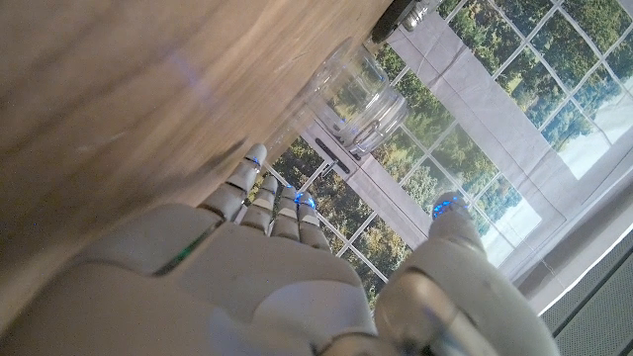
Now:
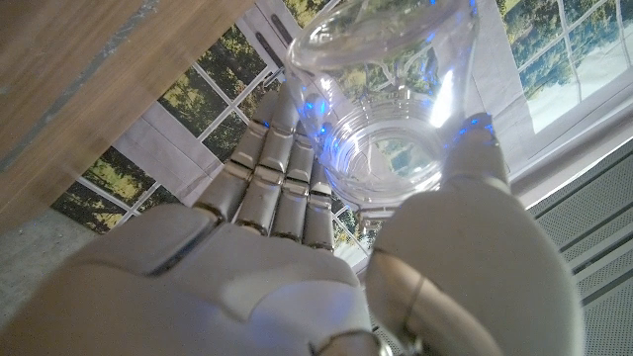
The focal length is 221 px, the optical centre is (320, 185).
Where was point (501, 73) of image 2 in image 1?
[524, 136]
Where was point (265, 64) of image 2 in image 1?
[323, 159]
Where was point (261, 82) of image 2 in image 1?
[320, 173]
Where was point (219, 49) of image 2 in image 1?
[288, 155]
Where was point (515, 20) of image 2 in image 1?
[522, 96]
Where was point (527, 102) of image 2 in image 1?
[558, 155]
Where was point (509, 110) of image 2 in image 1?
[543, 164]
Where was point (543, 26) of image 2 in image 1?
[548, 96]
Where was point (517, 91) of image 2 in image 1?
[545, 147]
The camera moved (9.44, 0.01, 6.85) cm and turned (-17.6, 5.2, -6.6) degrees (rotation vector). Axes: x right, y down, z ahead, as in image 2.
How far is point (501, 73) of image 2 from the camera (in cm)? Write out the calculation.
Match in image 1: (524, 136)
Lens distortion: small, but non-square pixels can throw off triangulation
Estimated depth ≈ 56.0 cm
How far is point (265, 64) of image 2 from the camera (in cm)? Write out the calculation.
Match in image 1: (323, 159)
Lens distortion: small, but non-square pixels can throw off triangulation
Estimated depth ≈ 48.9 cm
